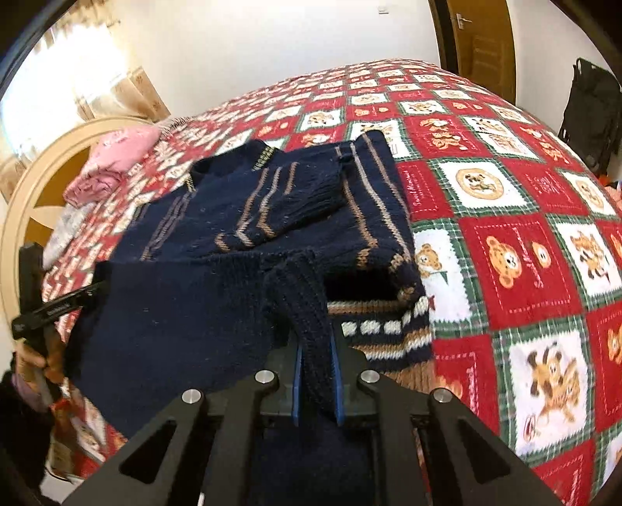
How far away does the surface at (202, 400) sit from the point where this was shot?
6.3 centimeters
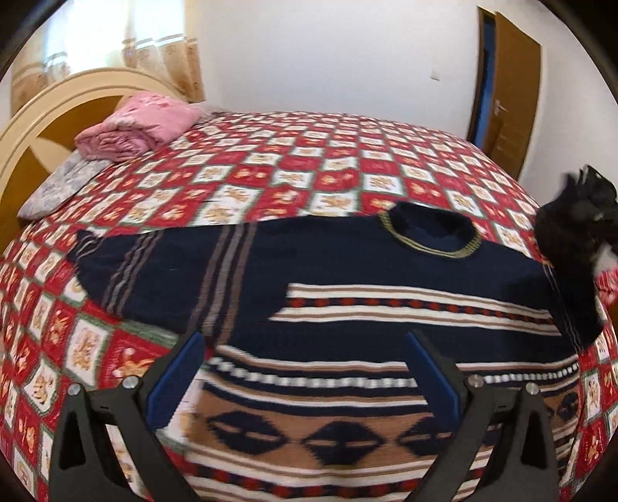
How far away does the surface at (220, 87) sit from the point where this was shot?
154.0 centimeters
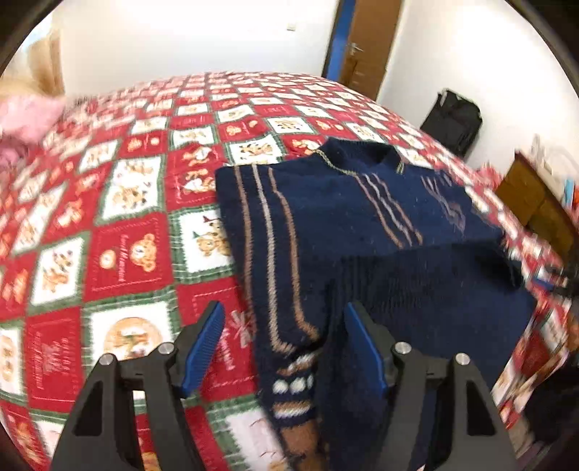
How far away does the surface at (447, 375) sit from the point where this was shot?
5.7 centimeters
